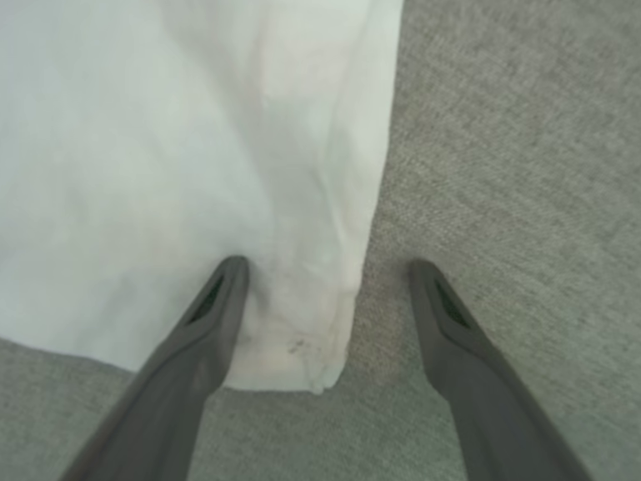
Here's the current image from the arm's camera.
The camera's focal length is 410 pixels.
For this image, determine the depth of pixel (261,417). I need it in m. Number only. 0.108
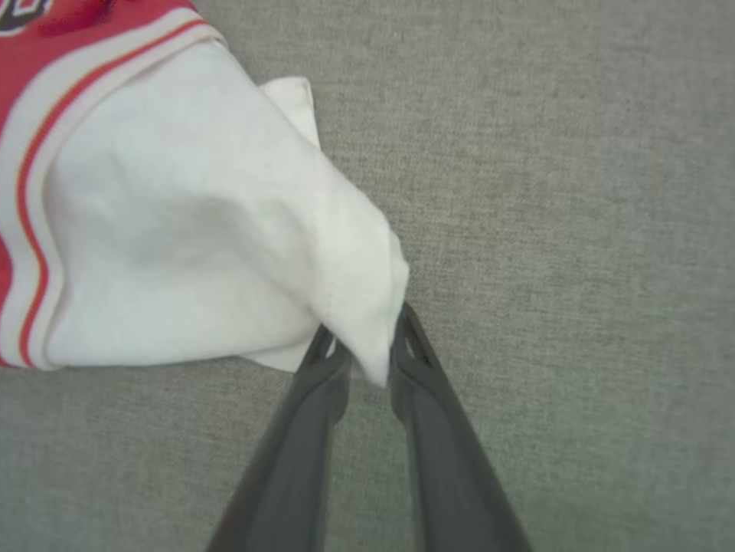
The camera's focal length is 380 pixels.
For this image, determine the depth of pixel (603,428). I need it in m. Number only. 0.105
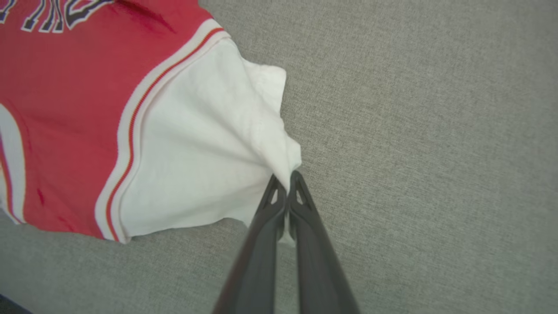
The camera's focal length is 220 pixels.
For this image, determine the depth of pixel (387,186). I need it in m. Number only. 0.138
